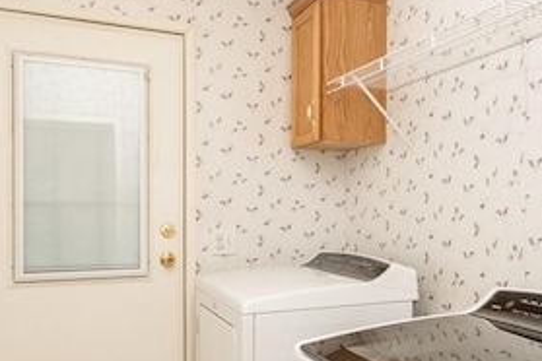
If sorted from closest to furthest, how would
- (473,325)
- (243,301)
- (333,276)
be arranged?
(473,325)
(243,301)
(333,276)

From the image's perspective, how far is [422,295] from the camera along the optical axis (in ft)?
7.24

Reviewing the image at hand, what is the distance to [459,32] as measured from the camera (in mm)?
2026

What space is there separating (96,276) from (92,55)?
1.02 m

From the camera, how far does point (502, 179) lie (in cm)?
178

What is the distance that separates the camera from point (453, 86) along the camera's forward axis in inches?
81.6

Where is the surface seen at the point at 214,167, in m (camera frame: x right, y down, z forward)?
(-0.26, -0.05, 2.80)

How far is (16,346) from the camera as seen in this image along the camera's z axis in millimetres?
2510

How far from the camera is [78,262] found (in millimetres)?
2633

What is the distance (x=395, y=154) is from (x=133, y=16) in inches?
54.5

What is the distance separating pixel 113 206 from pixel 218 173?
1.69 ft

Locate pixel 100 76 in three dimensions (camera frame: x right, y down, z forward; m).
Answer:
(-0.77, -0.46, 2.72)

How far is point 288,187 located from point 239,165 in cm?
27

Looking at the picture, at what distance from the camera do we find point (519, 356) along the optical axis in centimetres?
114

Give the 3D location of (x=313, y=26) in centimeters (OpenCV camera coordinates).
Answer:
(22, -70, 260)

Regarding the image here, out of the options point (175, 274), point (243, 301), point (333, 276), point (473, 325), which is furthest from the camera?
point (175, 274)

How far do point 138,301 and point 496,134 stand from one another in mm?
1801

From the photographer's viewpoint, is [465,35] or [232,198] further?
[232,198]

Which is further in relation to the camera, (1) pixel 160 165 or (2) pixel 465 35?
(1) pixel 160 165

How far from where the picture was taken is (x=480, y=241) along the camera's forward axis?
1874mm

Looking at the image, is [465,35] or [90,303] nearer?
[465,35]

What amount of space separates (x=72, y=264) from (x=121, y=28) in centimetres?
113

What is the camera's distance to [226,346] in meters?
2.03
